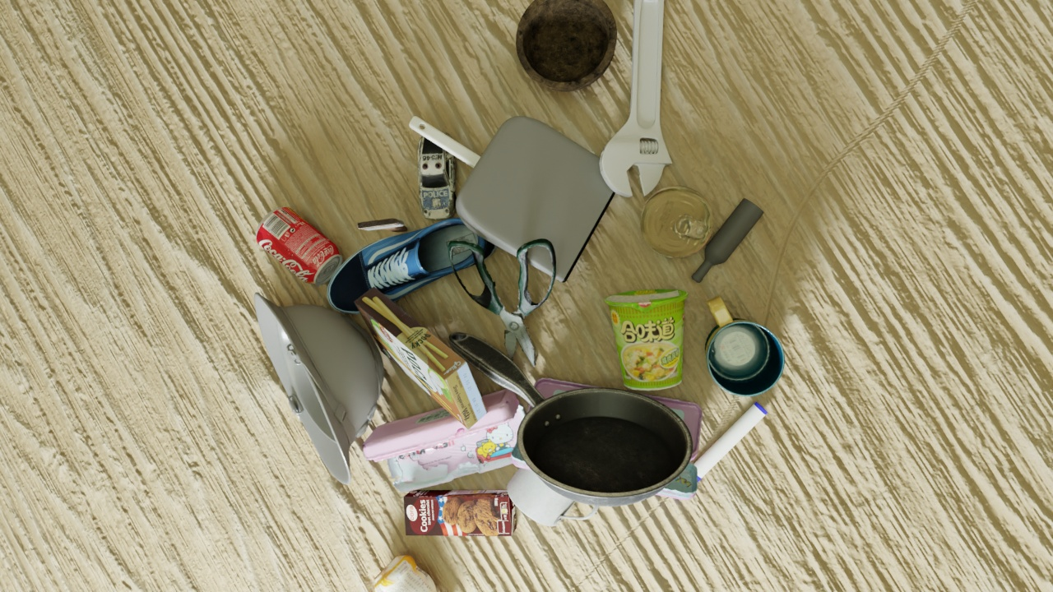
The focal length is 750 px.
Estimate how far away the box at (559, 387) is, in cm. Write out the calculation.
Endpoints: (511, 457), (695, 491)
Real size ≈ 22.3 cm
Size in pixels = √((695 - 511)² + (491 - 457)²) = 187 px
Depth = focal length · real size / size in pixels = 750 · 22.3 / 187 = 89.4 cm
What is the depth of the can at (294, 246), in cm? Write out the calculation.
Endpoints: (264, 218), (333, 274)
Real size ≈ 11.8 cm
Size in pixels = √((333 - 264)² + (274 - 218)²) = 89 px
Depth = focal length · real size / size in pixels = 750 · 11.8 / 89 = 99.4 cm
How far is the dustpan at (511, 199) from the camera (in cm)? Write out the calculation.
Endpoints: (408, 122), (595, 228)
Real size ≈ 26.0 cm
Size in pixels = √((595 - 408)² + (228 - 122)²) = 215 px
Depth = focal length · real size / size in pixels = 750 · 26.0 / 215 = 90.7 cm
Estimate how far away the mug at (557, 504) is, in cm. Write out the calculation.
Endpoints: (513, 474), (592, 516)
Real size ≈ 11.0 cm
Size in pixels = √((592 - 513)² + (516 - 474)²) = 89 px
Depth = focal length · real size / size in pixels = 750 · 11.0 / 89 = 92.7 cm
